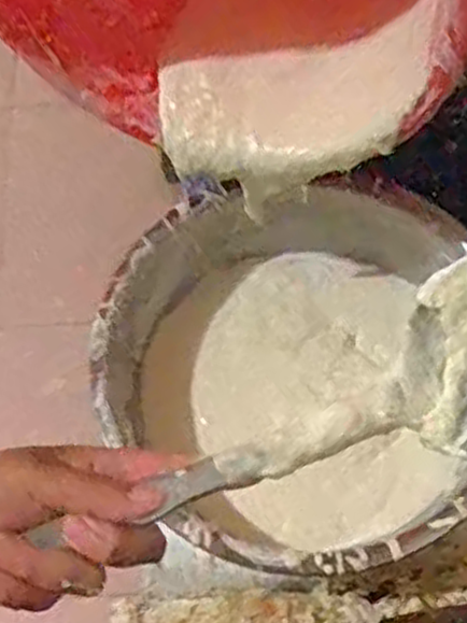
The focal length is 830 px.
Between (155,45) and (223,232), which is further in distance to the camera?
(223,232)

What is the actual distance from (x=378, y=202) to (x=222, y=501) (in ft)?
1.18

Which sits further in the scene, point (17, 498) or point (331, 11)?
point (331, 11)

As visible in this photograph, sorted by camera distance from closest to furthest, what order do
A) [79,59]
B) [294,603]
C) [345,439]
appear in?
[345,439]
[79,59]
[294,603]

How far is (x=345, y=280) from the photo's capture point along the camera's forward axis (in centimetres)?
89.1

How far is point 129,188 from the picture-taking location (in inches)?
30.90

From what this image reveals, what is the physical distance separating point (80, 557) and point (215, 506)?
0.37m

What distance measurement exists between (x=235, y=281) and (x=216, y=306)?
1.28 inches

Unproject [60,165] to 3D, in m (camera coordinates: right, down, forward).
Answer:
(-0.146, -0.122, 0.742)

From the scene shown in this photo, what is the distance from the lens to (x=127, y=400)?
766 mm

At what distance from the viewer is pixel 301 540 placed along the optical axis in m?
0.74

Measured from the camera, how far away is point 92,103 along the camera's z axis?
72.3 centimetres

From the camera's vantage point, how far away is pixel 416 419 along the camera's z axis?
435mm

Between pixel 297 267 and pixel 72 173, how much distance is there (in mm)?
257

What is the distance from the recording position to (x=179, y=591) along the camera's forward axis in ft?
2.53

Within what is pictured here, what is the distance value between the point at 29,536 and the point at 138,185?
46.3 cm

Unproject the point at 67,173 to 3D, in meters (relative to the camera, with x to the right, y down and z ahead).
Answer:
(-0.142, -0.116, 0.749)

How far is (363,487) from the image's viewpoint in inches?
30.12

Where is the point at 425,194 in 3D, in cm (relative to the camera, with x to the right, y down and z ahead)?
(20.7, -12.4, 90.2)

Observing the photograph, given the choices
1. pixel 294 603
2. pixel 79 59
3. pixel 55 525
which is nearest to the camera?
pixel 55 525

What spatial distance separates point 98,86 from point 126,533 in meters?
0.44

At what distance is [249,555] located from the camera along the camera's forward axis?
0.67 m

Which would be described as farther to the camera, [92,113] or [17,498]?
[92,113]
